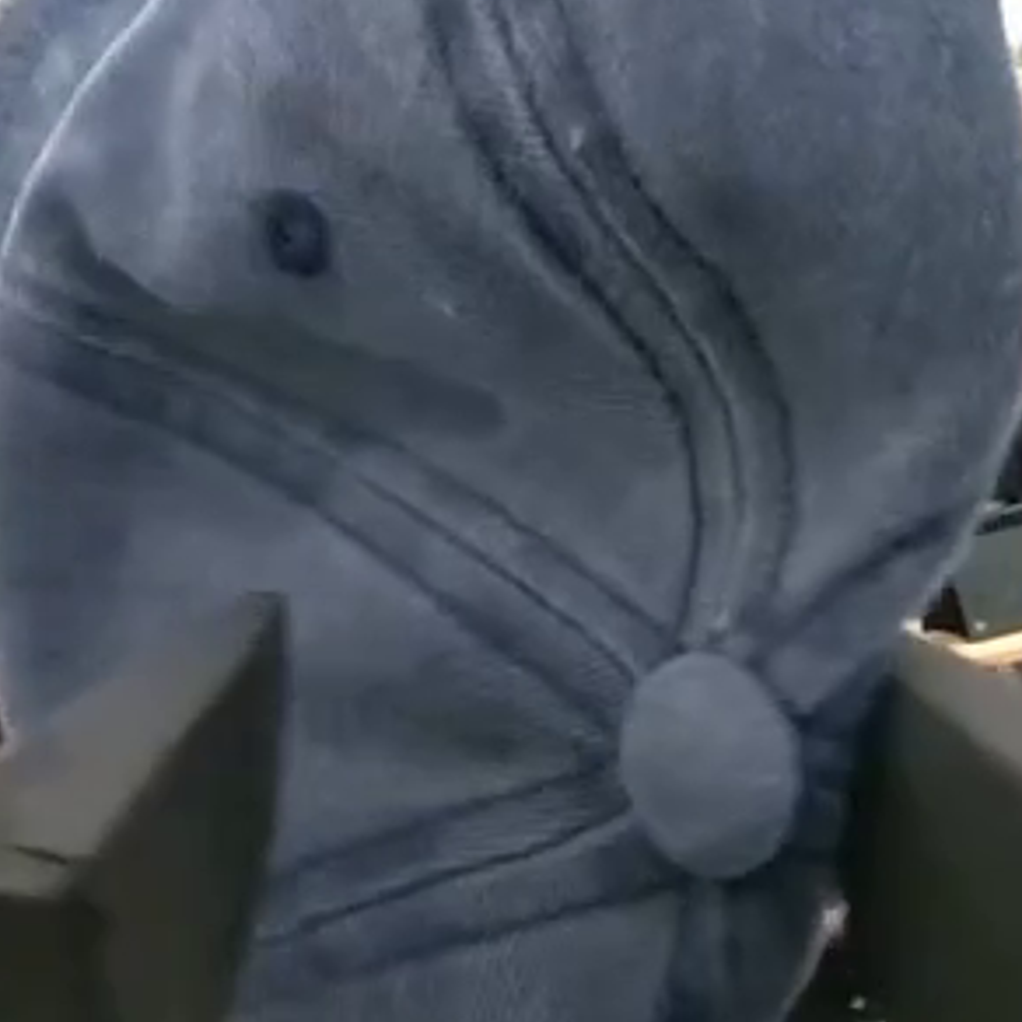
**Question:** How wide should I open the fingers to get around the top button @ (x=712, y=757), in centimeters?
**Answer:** 1.7 cm

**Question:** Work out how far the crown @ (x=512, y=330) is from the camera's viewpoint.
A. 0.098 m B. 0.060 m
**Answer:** A.

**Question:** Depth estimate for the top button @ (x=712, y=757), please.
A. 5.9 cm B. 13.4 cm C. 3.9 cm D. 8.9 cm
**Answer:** D.

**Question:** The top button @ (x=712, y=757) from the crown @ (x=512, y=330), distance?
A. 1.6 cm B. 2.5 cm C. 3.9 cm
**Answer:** C.

